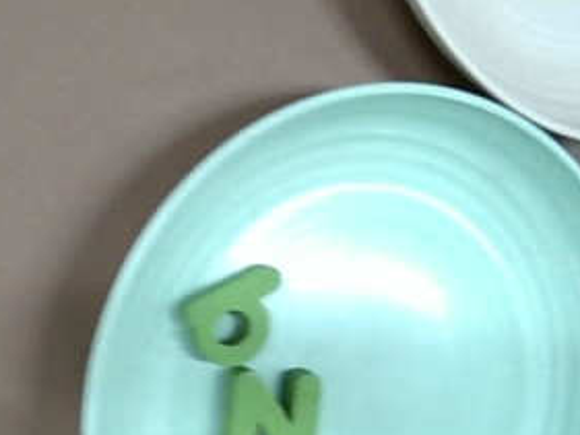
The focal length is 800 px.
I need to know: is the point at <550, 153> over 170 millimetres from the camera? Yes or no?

Yes

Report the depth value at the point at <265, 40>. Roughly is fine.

About 256 millimetres

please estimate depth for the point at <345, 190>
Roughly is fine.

About 261 millimetres

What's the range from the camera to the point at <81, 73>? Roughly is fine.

About 232 millimetres

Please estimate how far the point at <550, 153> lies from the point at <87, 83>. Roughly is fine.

About 149 millimetres

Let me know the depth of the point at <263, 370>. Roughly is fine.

About 254 millimetres

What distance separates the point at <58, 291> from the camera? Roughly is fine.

About 230 millimetres

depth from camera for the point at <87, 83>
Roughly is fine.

About 232 millimetres

